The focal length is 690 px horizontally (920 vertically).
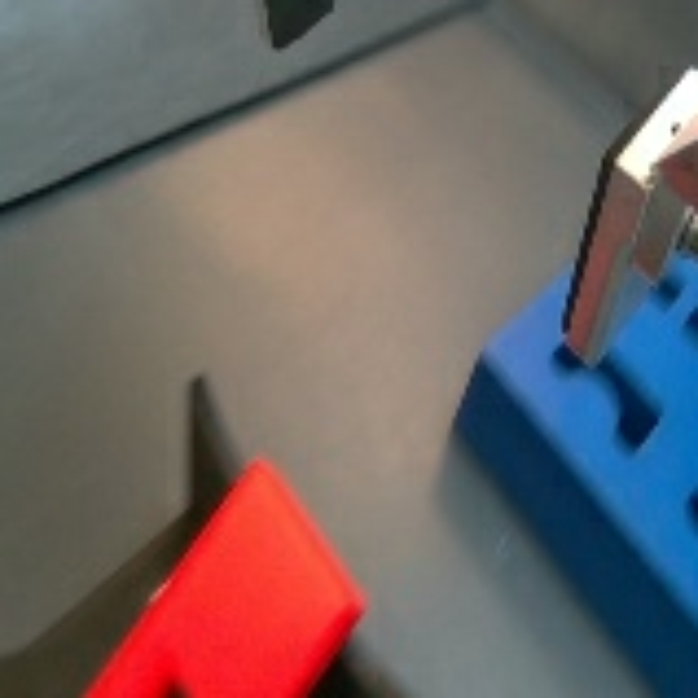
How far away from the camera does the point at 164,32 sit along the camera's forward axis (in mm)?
409

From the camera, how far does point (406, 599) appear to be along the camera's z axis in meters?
0.307

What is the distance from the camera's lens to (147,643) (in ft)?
0.755

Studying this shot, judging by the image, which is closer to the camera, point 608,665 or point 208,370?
point 608,665

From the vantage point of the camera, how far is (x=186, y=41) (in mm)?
417

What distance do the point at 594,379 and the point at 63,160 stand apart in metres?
0.291

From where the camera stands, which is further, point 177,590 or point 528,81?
point 528,81

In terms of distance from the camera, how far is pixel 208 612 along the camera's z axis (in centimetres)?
22.6

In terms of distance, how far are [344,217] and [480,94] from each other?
16.2cm

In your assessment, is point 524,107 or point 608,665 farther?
point 524,107

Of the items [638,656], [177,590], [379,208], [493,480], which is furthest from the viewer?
[379,208]

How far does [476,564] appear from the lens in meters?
0.321

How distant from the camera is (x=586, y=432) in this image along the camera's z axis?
0.997 ft

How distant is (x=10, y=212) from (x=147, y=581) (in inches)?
7.06

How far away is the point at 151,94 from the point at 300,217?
0.103 meters

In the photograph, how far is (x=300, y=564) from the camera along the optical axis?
21.9 centimetres

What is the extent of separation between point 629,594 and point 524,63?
35.5 cm

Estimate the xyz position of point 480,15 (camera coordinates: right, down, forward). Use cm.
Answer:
(11.3, -21.4, 56.5)

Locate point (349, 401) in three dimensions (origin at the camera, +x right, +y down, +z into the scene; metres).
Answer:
(0.001, 0.020, 0.351)

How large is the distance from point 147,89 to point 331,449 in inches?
7.83

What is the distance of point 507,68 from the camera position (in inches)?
20.87

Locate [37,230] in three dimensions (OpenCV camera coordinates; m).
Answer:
(-0.162, -0.047, 0.367)

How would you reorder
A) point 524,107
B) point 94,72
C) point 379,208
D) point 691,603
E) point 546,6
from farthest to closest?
1. point 546,6
2. point 524,107
3. point 379,208
4. point 94,72
5. point 691,603
